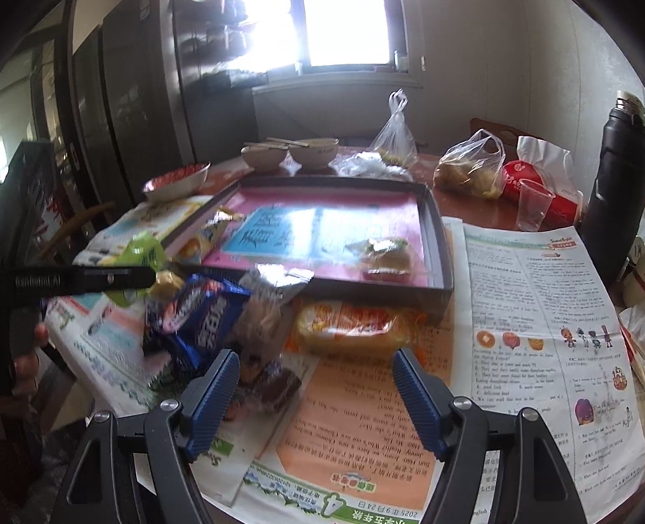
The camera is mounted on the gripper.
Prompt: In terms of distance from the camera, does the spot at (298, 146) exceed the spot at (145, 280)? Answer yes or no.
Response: Yes.

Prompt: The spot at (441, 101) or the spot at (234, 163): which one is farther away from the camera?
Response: The spot at (441, 101).

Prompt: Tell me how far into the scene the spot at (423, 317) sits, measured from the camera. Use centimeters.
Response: 18.3 cm.

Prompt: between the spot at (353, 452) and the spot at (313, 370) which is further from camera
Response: The spot at (313, 370).

